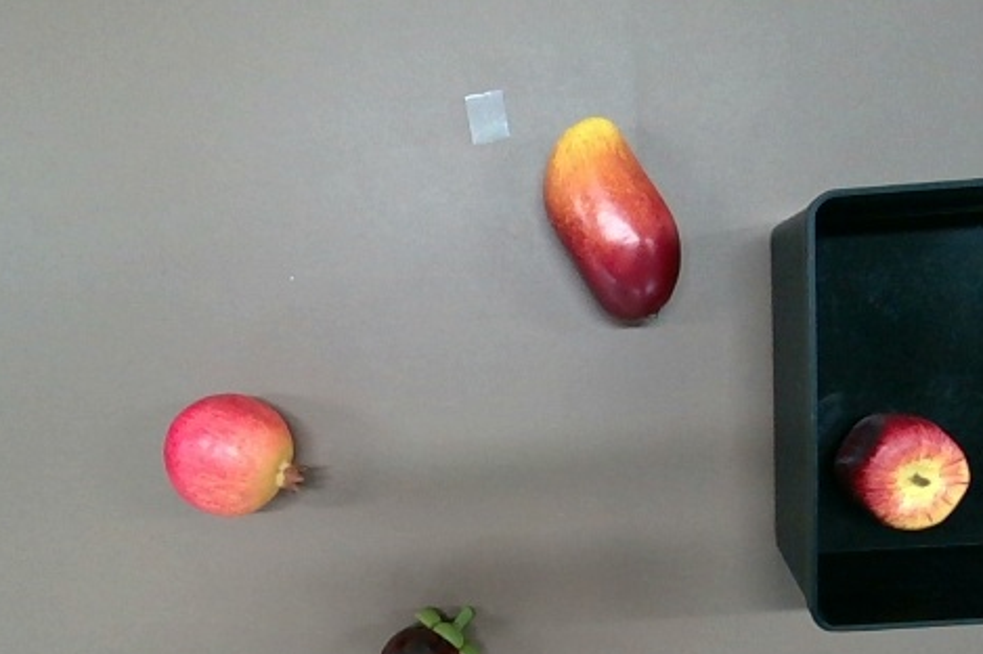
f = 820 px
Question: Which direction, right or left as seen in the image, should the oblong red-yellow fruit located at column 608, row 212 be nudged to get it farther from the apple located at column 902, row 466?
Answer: left

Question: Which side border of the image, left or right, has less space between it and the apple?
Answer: right

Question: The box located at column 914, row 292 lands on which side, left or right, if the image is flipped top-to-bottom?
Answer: right

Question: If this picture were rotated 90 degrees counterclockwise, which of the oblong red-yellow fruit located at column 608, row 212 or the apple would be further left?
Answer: the oblong red-yellow fruit

